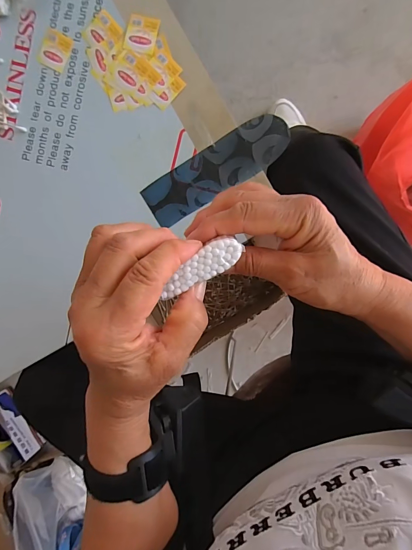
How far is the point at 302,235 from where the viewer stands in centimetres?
20.3

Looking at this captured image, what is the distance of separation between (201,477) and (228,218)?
283 mm

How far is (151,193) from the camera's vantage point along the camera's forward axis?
1.340 feet

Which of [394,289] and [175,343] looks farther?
[394,289]

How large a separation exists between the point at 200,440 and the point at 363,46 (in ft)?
3.091

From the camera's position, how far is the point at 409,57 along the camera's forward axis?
30.70 inches

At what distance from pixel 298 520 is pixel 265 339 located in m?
0.687

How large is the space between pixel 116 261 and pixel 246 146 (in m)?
0.276

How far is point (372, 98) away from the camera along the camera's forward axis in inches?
31.77

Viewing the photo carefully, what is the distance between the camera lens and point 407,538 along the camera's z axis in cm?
14.1

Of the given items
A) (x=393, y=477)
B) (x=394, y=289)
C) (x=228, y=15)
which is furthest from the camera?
(x=228, y=15)

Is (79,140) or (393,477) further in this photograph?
(79,140)

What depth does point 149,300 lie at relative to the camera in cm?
17.2

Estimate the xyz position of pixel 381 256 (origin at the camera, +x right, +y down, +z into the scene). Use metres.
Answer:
(0.179, -0.019, 0.322)

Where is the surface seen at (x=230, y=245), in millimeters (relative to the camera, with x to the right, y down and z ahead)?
(15, -18, 192)

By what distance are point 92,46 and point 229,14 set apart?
58.5 centimetres

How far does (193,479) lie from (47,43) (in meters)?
0.556

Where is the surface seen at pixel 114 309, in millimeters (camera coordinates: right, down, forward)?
(-49, 18, 168)

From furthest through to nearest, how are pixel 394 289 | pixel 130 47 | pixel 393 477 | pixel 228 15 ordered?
pixel 228 15
pixel 130 47
pixel 394 289
pixel 393 477

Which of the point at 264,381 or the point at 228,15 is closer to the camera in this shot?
the point at 264,381

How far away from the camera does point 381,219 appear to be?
334 mm

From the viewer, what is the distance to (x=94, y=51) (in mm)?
401

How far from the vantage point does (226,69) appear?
81.6cm
